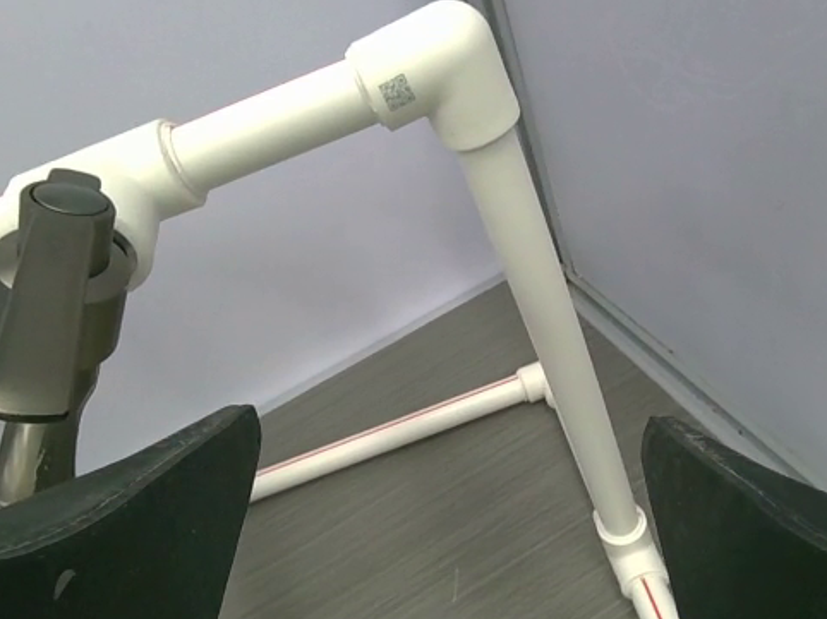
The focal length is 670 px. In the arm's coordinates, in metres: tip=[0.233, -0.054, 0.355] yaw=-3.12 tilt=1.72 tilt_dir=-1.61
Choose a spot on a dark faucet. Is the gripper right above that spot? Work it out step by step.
Dark faucet: at (52, 294)
Spot straight below the gripper: below the picture
Gap right in the picture ≈ -0.061 m
Gap up in the picture ≈ 0.004 m
Picture right, in the arm's axes = (cos(yaw), sin(yaw)) = (cos(-3.12), sin(-3.12)) = (-1.000, -0.022)
Picture up, in the arm's axes = (-sin(yaw), cos(yaw)) = (0.022, -1.000)
Move = gap right · picture right + gap up · picture up = -0.061 · (-1.000, -0.022) + 0.004 · (0.022, -1.000) = (0.061, -0.003) m
Target = tip + move = (0.233, -0.054) + (0.061, -0.003) = (0.294, -0.057) m
Distance to move = √(0.061² + (-0.003)²) = 0.061 m
Lined up (within 0.02 m)? 0.061 ≥ 0.02, so no
